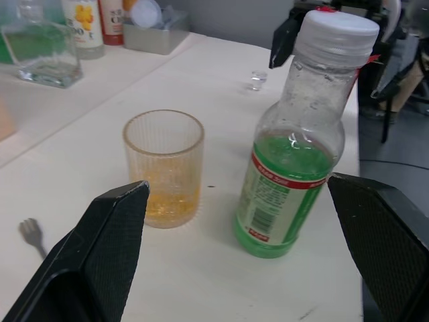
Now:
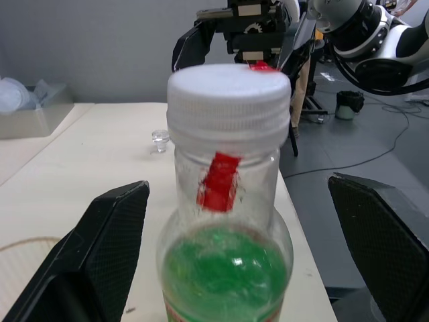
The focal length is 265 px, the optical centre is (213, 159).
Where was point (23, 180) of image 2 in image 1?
[147, 84]
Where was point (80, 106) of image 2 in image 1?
[194, 35]
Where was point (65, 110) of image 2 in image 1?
[182, 36]
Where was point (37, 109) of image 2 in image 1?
[165, 30]
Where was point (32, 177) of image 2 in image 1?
[153, 83]
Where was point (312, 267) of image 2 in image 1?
hidden
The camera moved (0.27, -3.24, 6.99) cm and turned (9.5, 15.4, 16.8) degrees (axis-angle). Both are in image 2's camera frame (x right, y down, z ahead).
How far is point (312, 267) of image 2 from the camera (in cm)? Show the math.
Match in image 1: hidden, so can't triangulate
Depth by eye ≈ 24.5 cm
